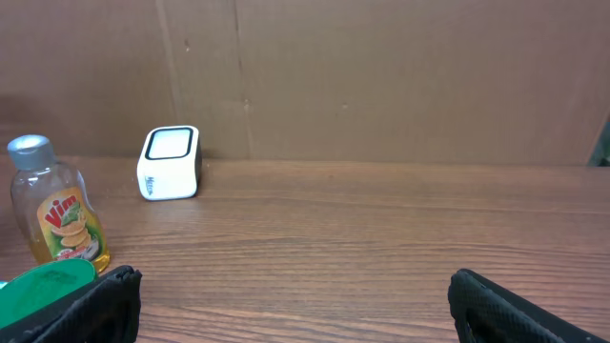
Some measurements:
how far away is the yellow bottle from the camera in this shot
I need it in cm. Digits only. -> 30.6
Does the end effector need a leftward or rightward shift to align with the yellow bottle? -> left
